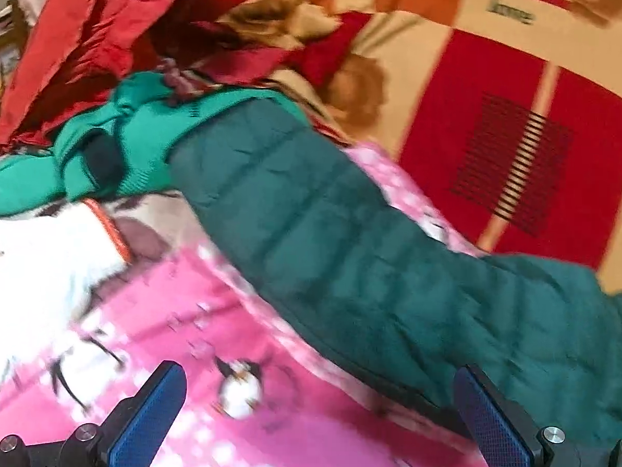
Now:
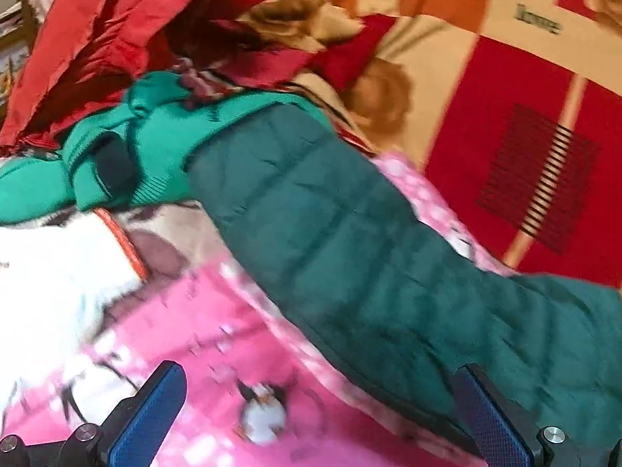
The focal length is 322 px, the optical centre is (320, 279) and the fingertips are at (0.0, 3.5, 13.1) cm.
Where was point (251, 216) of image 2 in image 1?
[226, 202]
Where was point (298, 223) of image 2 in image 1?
[271, 208]
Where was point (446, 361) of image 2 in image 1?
[415, 336]
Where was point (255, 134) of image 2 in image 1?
[232, 127]
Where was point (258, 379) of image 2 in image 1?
[234, 355]
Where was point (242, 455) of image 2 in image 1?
[219, 428]
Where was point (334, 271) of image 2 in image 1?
[304, 251]
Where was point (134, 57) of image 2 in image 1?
[119, 58]
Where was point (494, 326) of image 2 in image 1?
[464, 304]
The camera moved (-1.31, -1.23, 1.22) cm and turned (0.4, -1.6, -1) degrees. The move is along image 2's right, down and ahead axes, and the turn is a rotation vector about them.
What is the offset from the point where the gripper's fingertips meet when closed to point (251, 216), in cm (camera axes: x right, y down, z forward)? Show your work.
Match in image 1: (226, 202)
Lens distortion: too large to triangulate
Estimated depth ≈ 19.0 cm
Right of the camera ≈ -4.2 cm
Down from the camera ≈ -3.8 cm
From the fingertips = (right, down, depth) − fingertips = (-4.2, -3.8, 19.0) − (0.0, 3.5, 13.1) = (-4.2, -7.3, 5.9) cm
Is that point where the fingertips would close? no
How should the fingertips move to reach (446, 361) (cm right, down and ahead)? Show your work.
Match in image 1: (415, 336)
Lens distortion: too large to triangulate
Estimated depth ≈ 18.3 cm
Right of the camera ≈ 7.8 cm
Down from the camera ≈ 5.0 cm
From the fingertips = (right, down, depth) − fingertips = (7.8, 5.0, 18.3) − (0.0, 3.5, 13.1) = (7.8, 1.5, 5.2) cm
Is that point where the fingertips would close? no
